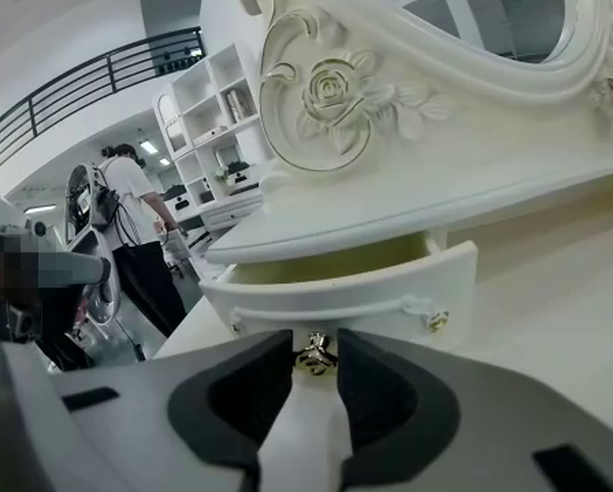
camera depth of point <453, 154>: 18 centimetres.
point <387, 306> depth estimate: 10 centimetres.
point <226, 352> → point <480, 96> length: 30 centimetres.
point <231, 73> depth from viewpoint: 130 centimetres.
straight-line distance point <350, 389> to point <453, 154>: 23 centimetres.
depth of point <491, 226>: 20 centimetres.
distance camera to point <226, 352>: 8 centimetres.
